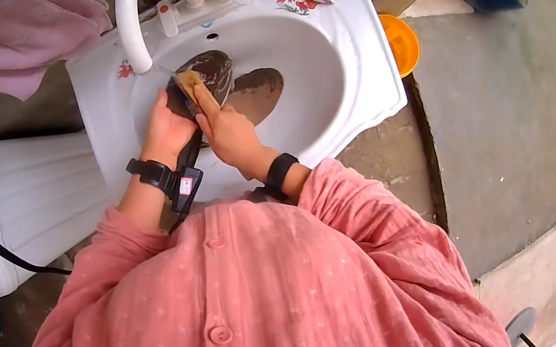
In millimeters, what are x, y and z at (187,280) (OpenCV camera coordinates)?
(-68, 82, 201)

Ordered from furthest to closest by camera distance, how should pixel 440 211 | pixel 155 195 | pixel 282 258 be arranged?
pixel 440 211 → pixel 155 195 → pixel 282 258

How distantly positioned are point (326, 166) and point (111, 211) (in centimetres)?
29.4

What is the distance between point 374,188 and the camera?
354 millimetres

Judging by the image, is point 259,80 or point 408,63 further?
point 408,63

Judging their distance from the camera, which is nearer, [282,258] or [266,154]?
[282,258]

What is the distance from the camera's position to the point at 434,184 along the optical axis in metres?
1.241

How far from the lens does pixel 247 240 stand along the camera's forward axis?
248 millimetres

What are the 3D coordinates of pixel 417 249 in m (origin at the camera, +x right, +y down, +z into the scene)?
(0.144, 0.075, 0.261)

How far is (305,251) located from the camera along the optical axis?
0.715ft

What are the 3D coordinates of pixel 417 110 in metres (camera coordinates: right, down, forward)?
(0.633, -0.284, 1.164)

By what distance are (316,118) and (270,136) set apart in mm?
103

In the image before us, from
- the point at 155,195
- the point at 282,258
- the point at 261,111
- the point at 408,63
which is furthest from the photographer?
the point at 408,63

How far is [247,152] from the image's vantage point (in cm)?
39.2

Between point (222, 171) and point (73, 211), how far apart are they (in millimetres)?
614

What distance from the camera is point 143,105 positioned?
488 millimetres

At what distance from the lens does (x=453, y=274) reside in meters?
0.227

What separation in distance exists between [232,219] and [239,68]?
41.5 centimetres

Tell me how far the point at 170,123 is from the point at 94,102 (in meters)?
0.214

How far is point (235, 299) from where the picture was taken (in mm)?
190

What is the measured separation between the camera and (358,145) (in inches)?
49.91

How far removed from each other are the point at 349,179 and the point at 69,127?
0.933 metres

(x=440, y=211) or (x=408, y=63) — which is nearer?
(x=408, y=63)
